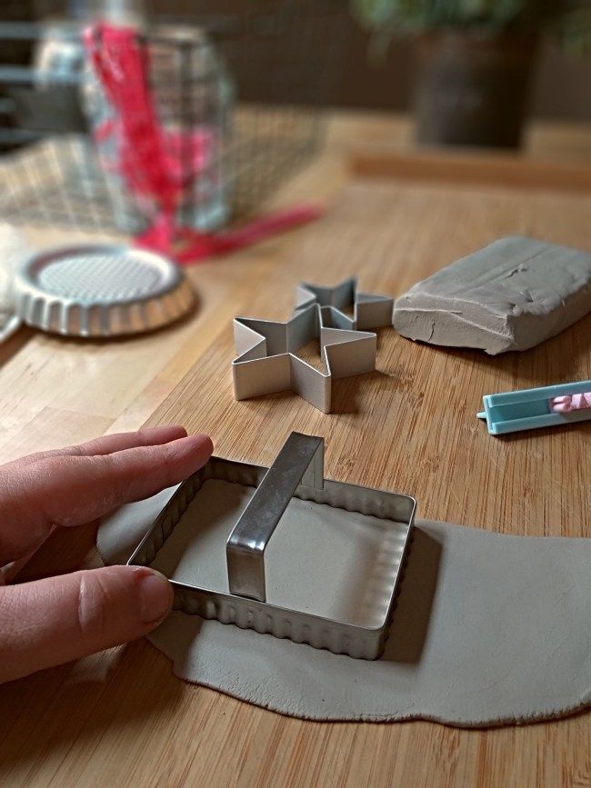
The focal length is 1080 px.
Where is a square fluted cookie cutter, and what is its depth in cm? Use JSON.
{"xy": [258, 533], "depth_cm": 29.0}
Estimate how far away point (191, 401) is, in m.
0.364
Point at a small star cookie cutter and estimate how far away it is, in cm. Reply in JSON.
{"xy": [292, 370], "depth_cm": 36.4}
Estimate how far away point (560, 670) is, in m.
0.288
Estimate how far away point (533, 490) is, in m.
0.332
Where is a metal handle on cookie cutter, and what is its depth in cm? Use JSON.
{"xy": [271, 511], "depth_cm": 29.6}
